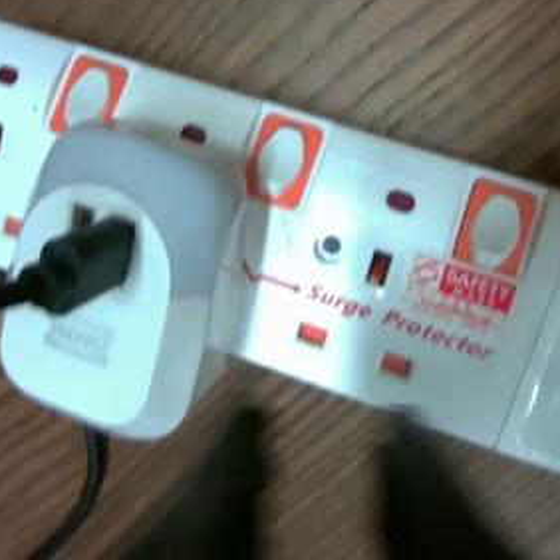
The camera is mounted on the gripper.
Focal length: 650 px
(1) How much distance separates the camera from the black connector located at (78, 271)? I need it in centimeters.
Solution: around 11.5 centimeters
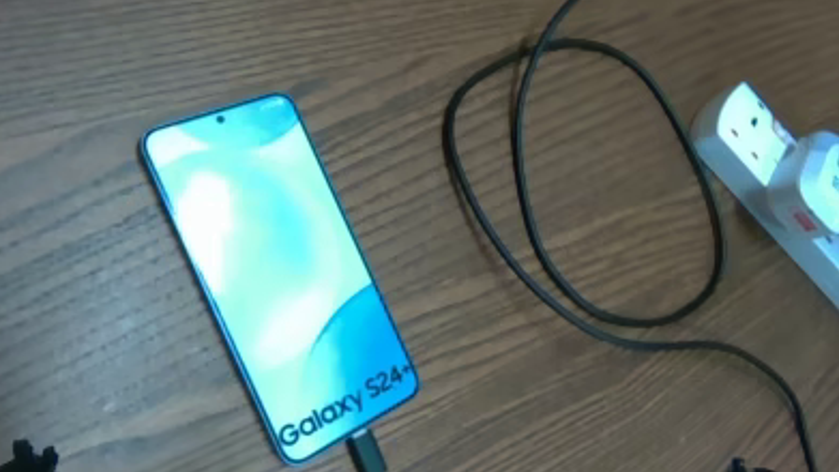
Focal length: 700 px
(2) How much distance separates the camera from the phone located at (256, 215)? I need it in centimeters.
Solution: around 31.1 centimeters
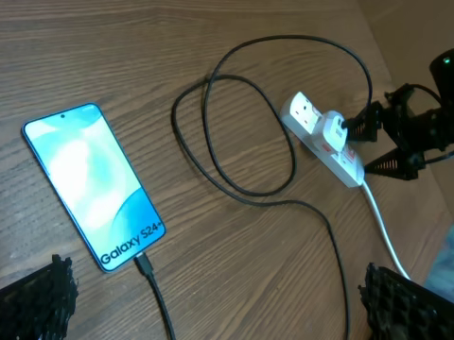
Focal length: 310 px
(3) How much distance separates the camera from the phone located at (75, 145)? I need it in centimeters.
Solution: around 29.4 centimeters
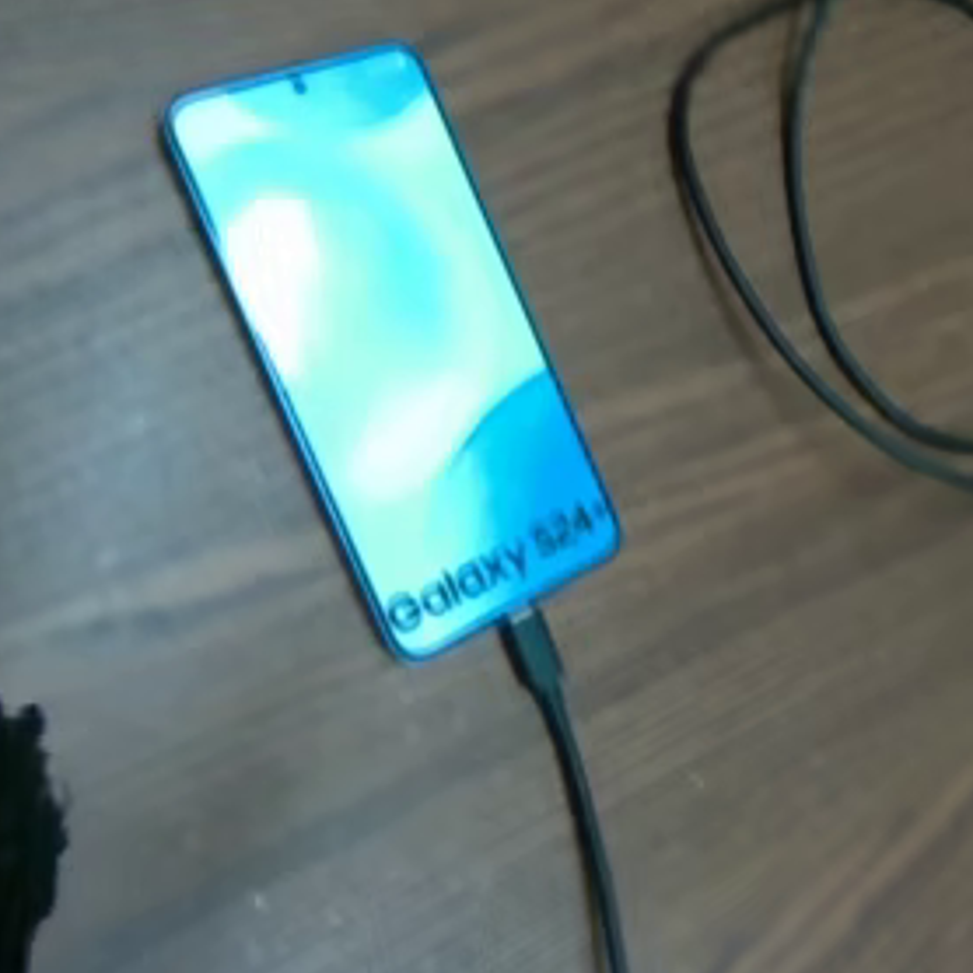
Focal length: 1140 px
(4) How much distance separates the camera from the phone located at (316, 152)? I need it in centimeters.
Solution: around 30.2 centimeters
